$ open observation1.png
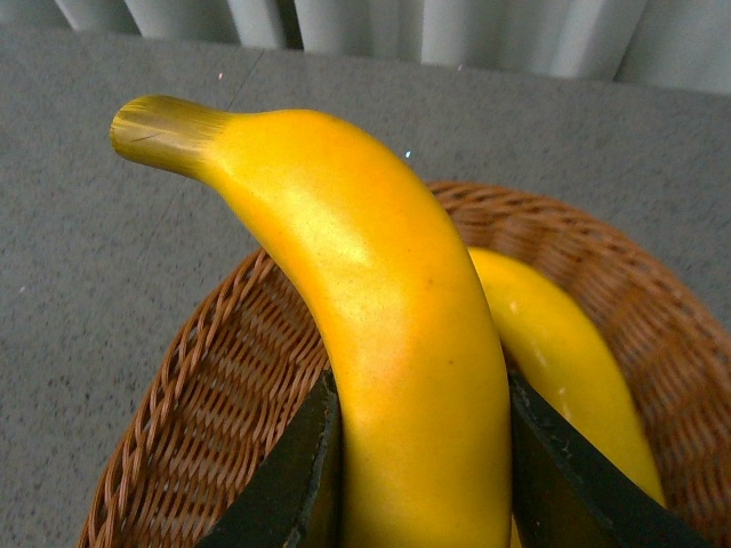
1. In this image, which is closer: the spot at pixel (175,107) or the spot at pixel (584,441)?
spot at pixel (584,441)
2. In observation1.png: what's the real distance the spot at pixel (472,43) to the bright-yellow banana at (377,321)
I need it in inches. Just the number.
15.1
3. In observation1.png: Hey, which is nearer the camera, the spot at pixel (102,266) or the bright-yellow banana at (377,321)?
bright-yellow banana at (377,321)
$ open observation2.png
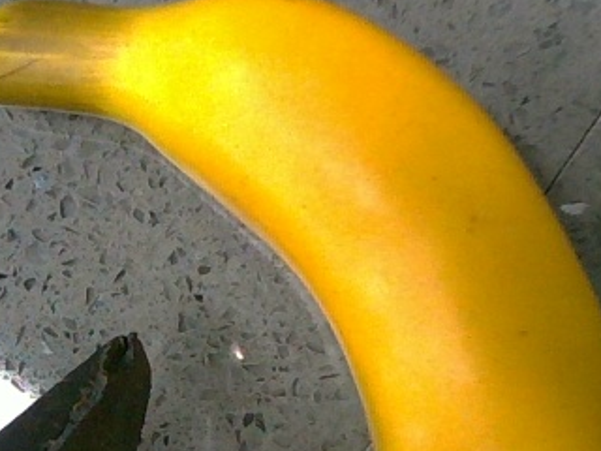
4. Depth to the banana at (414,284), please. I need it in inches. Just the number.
3.6
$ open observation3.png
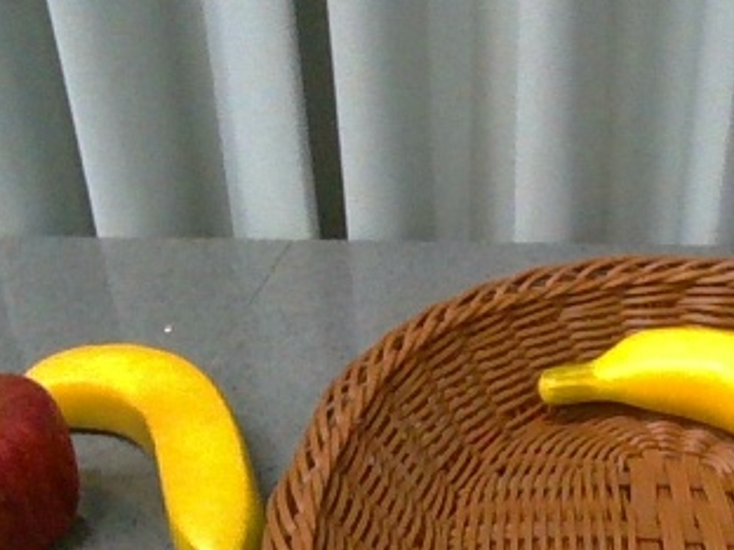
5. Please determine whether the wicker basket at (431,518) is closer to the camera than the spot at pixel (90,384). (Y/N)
Y.
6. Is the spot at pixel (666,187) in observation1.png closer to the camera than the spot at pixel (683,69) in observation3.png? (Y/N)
Y.
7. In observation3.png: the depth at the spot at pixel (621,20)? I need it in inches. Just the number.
23.2
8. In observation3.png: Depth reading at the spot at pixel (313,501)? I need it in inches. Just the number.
10.7
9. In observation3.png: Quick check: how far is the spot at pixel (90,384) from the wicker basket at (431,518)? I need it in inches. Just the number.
6.6
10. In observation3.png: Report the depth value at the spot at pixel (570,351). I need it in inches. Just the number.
15.8
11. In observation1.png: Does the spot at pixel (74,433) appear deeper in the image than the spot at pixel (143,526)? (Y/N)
Y.
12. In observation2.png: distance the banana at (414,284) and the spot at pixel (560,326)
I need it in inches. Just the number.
0.8
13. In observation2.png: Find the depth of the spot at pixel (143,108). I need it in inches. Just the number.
4.1
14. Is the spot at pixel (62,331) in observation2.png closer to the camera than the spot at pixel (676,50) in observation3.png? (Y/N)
Y.
